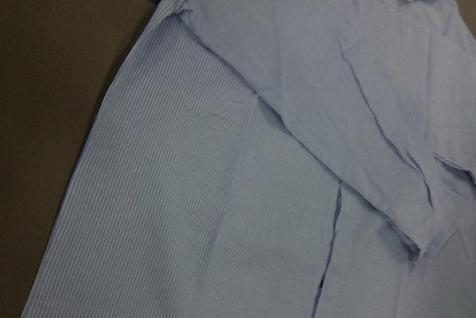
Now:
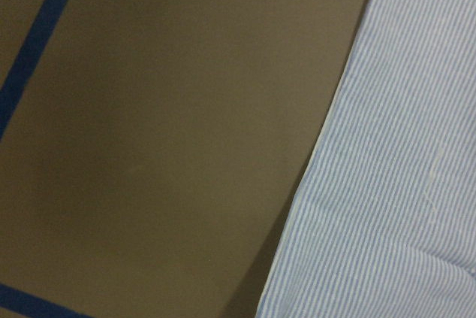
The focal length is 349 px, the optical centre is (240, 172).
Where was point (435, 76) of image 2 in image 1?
[119, 239]
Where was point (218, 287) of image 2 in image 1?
out of view
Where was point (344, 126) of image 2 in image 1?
[47, 287]
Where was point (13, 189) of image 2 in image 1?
out of view
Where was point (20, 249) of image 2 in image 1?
out of view
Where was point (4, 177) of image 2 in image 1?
out of view
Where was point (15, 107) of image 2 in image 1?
out of view
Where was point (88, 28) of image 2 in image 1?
out of view
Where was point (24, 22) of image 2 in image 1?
out of view
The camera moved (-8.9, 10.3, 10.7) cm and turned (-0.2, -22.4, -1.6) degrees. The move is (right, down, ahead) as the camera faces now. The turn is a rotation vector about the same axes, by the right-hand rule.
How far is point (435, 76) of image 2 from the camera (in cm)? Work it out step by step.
In image 1: (119, 239)
Lens distortion: small
Without the rotation = (119, 239) rotated by (0.2, 22.4, 1.6) degrees = (258, 233)
Parallax in x = 258 − 435 = -177 px
Pixels from centre = 258 − 240 = 18 px
Depth = (focal length × move right − pixels from centre × move ahead) ÷ parallax = (349 × (-8.9) − 18 × 10.7) ÷ (-177) = (-3106.1 − 192.6) ÷ (-177) = -3298.7 ÷ (-177) = 18.6 cm
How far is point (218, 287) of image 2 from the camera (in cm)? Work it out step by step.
In image 1: out of view, so can't triangulate
Estimated depth ≈ 16.8 cm
